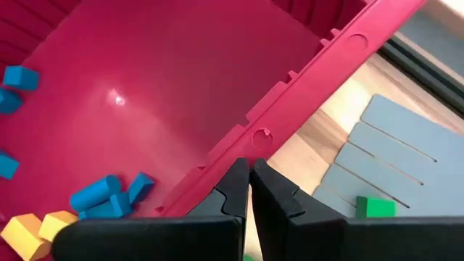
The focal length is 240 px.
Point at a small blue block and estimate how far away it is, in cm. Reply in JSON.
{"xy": [142, 185], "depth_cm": 31.3}
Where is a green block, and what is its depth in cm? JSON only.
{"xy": [373, 207], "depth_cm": 25.5}
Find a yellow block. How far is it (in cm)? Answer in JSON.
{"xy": [59, 220], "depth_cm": 31.8}
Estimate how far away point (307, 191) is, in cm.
29.8
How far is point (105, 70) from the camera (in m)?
0.370
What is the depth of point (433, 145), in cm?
28.1
